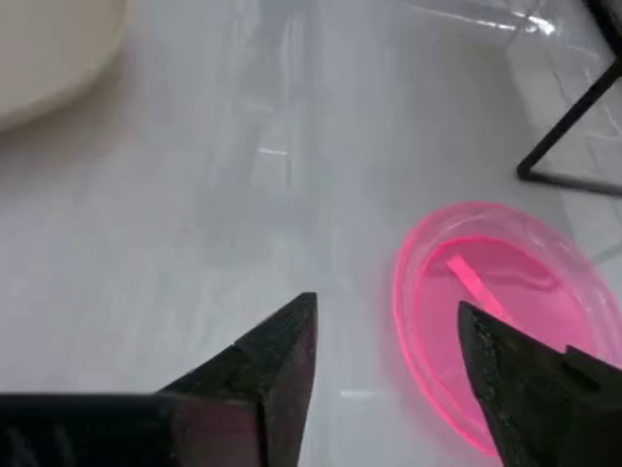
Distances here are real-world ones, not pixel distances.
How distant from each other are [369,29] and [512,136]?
0.152 meters

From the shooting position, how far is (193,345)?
0.640ft

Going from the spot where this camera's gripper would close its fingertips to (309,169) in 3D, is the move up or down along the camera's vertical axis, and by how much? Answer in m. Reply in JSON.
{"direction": "up", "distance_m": 0.059}

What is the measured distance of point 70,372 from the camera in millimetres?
179

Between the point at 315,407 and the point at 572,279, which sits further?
the point at 572,279

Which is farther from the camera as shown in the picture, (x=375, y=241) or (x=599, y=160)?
(x=599, y=160)

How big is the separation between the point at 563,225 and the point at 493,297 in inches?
3.99

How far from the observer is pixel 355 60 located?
1.092ft

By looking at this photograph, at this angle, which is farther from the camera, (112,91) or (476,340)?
(112,91)

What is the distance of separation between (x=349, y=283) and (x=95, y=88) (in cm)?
18.9

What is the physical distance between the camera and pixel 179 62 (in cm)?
28.6

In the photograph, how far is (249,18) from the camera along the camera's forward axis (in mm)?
328

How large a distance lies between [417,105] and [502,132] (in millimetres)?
75

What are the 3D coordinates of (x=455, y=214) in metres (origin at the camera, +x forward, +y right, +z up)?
(0.272, 0.096, 0.012)

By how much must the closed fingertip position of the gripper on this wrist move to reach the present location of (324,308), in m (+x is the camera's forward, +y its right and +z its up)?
(0.112, -0.011, -0.020)

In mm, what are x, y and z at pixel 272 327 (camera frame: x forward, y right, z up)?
(85, -7, -19)

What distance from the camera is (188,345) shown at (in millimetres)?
195

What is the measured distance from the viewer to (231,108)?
0.276m

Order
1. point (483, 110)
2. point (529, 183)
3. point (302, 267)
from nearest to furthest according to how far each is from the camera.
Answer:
point (302, 267), point (529, 183), point (483, 110)

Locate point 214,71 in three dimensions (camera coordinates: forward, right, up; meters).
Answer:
(0.289, -0.065, 0.109)

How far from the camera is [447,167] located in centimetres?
29.5

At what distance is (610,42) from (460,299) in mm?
435

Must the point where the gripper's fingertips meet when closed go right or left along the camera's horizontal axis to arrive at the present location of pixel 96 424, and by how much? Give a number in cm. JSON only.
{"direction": "left", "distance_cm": 3.7}

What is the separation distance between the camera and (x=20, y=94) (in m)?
0.232

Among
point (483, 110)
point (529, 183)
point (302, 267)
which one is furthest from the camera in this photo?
point (483, 110)

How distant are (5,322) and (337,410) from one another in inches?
5.79

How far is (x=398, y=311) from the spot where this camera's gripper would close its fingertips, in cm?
12.2
